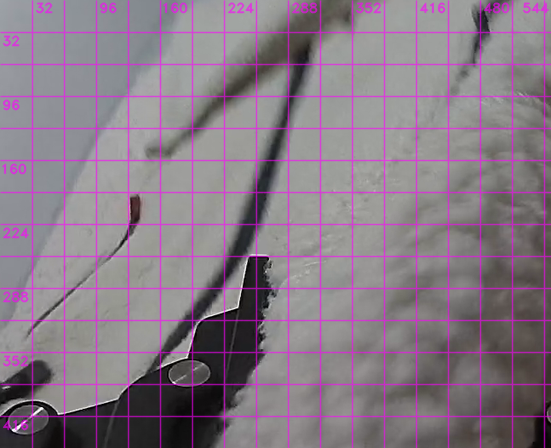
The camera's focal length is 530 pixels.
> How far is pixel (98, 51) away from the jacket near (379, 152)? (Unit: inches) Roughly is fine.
About 79 inches
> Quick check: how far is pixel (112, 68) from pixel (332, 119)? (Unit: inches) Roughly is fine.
About 76 inches
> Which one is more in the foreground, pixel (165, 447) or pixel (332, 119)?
Pixel (165, 447)
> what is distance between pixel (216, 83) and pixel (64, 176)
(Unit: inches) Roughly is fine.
About 56 inches
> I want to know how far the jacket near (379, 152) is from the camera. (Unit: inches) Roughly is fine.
About 10 inches
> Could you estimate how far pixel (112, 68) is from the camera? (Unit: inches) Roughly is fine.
About 79 inches
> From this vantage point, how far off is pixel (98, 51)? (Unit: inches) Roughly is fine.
About 78 inches
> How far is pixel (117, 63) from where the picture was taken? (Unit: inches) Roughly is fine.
About 80 inches
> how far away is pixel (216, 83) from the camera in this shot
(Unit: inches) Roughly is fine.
About 20 inches
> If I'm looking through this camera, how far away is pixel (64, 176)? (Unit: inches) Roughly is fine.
About 69 inches
